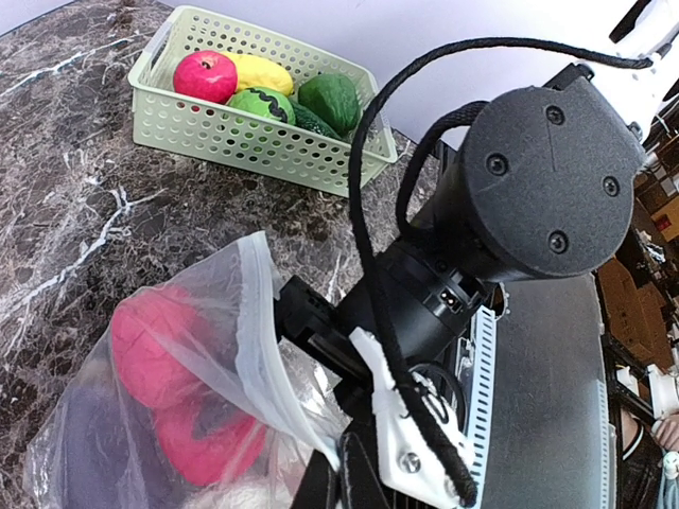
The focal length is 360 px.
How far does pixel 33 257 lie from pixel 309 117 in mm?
338

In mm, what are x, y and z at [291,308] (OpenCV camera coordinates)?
(-17, 22, 154)

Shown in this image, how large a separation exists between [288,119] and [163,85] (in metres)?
0.19

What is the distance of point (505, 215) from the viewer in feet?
0.29

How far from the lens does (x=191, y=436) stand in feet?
0.55

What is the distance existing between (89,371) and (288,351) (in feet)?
0.55

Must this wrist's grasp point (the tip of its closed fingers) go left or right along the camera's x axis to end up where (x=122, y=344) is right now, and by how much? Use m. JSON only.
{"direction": "left", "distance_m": 0.117}

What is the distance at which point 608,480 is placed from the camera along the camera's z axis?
0.43 m

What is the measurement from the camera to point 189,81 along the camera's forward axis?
34.8 centimetres

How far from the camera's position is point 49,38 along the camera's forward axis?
0.34 metres

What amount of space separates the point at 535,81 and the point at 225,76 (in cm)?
52.6

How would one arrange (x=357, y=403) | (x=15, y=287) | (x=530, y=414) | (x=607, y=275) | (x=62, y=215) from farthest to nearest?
(x=607, y=275) > (x=530, y=414) > (x=62, y=215) > (x=15, y=287) > (x=357, y=403)

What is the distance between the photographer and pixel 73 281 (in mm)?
247

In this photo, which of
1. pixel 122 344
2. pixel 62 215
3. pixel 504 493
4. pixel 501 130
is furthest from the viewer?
pixel 504 493

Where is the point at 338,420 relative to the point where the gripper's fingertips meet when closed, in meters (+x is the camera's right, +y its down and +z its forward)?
(0.005, 0.090, 0.204)

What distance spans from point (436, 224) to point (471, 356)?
330mm

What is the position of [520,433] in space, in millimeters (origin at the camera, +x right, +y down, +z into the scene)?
(245, 229, 388)

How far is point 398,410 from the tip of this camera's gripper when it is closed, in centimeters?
2.6

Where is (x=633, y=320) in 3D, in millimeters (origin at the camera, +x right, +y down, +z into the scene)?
(1697, 363, 1523)

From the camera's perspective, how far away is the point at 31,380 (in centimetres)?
19.4

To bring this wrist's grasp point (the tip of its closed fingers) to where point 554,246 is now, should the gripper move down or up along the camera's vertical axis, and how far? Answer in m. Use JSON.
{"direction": "up", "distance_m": 0.057}

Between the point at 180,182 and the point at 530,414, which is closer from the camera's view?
the point at 180,182

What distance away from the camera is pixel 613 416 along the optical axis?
1.719 feet

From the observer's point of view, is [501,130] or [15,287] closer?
[501,130]

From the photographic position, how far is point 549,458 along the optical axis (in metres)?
0.39

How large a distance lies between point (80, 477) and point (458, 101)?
0.74 meters

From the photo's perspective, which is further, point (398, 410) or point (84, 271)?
point (84, 271)
